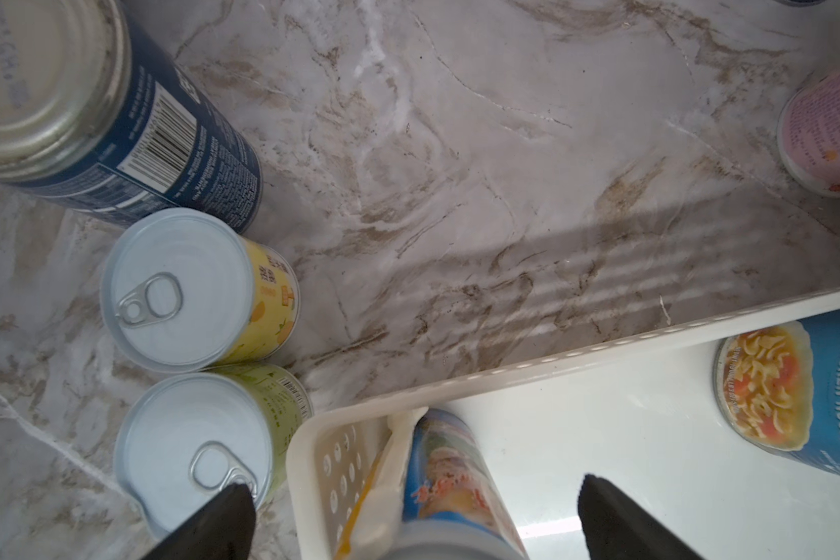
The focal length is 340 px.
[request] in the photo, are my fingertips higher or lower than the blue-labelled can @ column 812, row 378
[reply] lower
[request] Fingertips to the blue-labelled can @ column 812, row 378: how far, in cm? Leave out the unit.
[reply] 19.7
